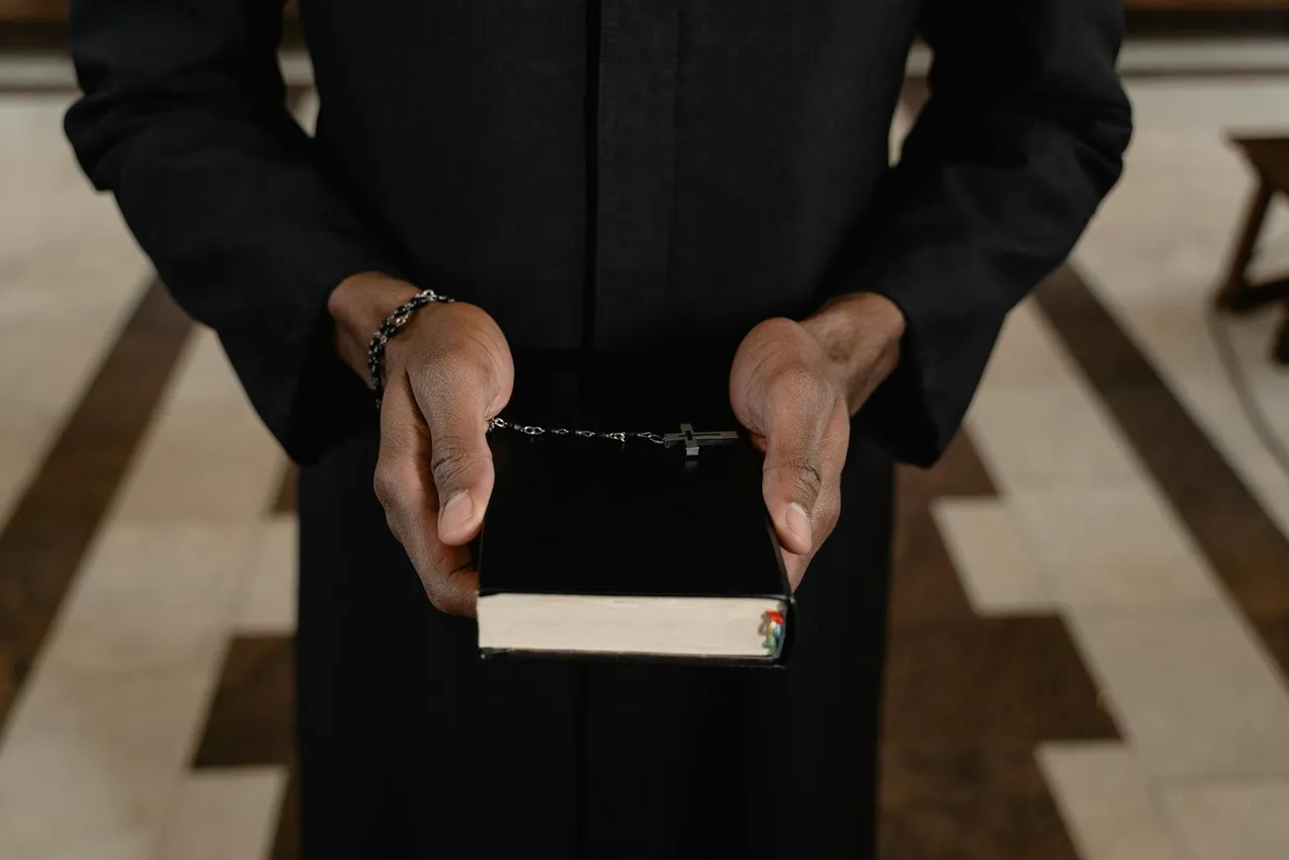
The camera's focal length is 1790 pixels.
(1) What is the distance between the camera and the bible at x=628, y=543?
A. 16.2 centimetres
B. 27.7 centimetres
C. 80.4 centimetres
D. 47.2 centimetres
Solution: C
